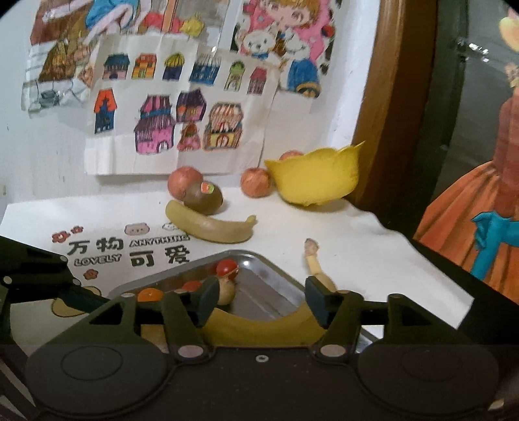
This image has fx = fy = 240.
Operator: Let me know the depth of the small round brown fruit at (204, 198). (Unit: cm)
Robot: approximately 37.6cm
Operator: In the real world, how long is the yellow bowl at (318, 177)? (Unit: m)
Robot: approximately 0.166m
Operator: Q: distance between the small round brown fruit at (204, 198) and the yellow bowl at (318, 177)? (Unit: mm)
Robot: approximately 198mm
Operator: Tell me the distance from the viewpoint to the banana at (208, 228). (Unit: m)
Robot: approximately 0.328m
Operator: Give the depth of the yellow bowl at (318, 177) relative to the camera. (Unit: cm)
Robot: approximately 41.6cm
